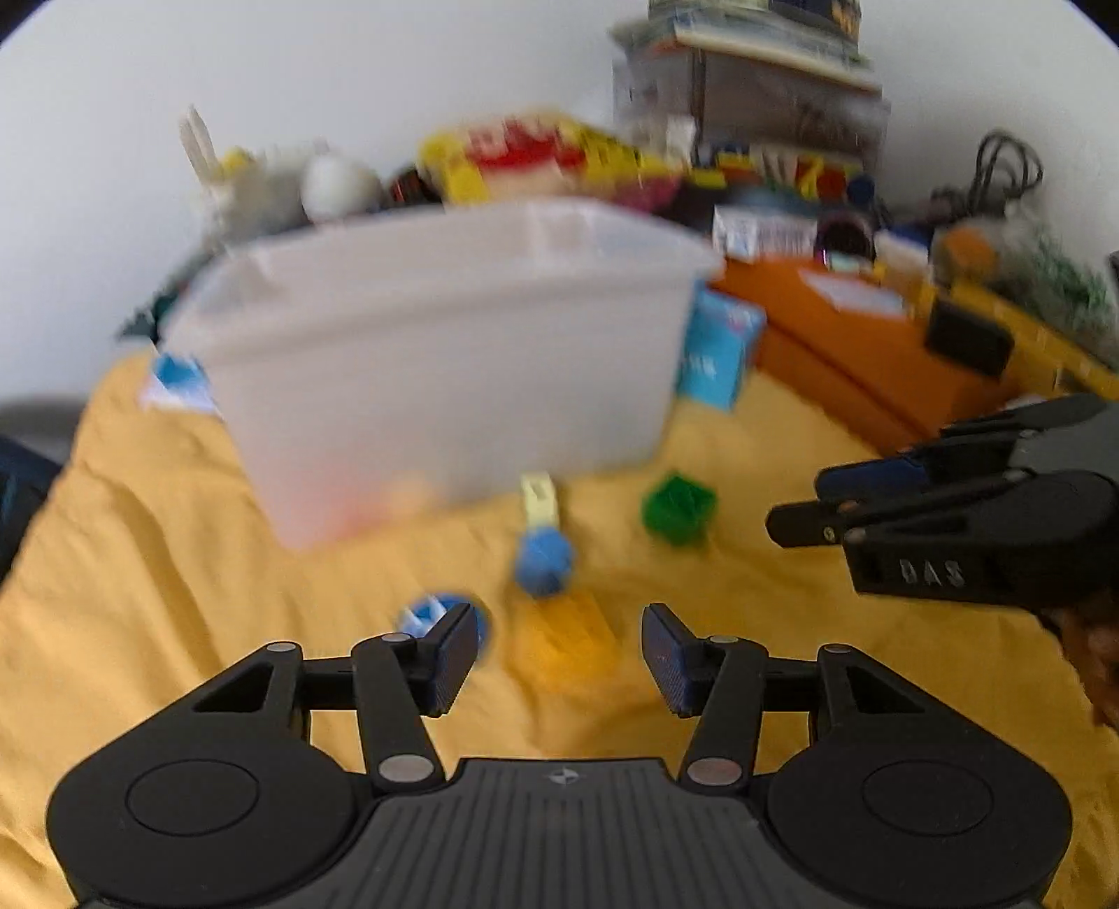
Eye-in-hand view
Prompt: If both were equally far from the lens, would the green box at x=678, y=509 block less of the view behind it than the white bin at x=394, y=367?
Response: yes

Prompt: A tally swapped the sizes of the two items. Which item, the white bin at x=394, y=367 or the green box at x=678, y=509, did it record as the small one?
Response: the white bin

